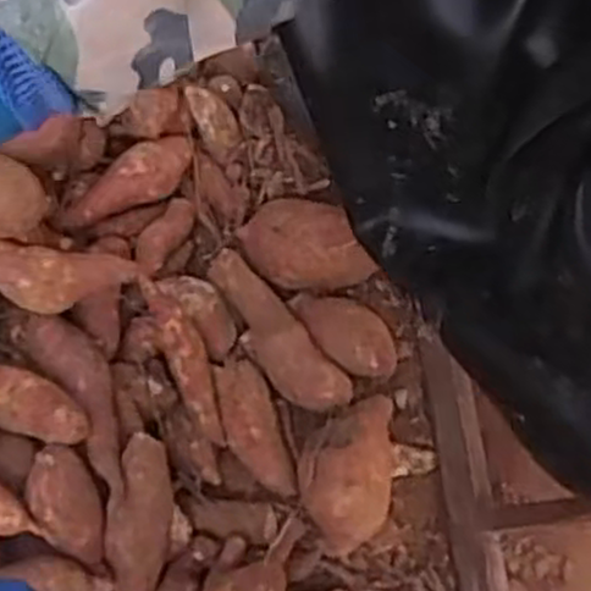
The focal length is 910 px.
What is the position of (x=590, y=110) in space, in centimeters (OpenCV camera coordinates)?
(13.3, -8.5, 42.6)

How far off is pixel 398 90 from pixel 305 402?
0.33m

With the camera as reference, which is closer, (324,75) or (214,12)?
(214,12)

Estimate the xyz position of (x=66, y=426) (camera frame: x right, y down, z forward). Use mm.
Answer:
(-158, 90, 629)

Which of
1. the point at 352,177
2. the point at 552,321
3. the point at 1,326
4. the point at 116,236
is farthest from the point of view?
the point at 116,236

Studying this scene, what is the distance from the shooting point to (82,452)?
0.63m

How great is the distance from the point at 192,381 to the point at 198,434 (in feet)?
0.15

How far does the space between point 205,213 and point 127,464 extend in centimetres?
25.4

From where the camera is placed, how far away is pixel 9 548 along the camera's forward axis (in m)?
0.62

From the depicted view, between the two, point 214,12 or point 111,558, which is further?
point 111,558

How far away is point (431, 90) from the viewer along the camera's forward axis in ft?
1.56

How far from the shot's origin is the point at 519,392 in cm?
46.2

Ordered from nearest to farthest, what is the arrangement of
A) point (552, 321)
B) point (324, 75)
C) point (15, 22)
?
point (15, 22), point (552, 321), point (324, 75)

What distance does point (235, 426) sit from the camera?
73.4cm

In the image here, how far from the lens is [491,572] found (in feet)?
2.50

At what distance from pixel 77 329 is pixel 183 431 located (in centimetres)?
11.9

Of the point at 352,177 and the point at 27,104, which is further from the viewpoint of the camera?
the point at 352,177

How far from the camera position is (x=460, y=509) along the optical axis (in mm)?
769

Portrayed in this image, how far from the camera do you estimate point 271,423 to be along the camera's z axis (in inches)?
29.21

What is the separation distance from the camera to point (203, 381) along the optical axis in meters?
0.71

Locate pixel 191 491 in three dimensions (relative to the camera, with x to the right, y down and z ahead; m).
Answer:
(-0.084, 0.151, 0.733)

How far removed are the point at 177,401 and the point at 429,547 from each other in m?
0.23

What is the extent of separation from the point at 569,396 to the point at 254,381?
34.4 centimetres
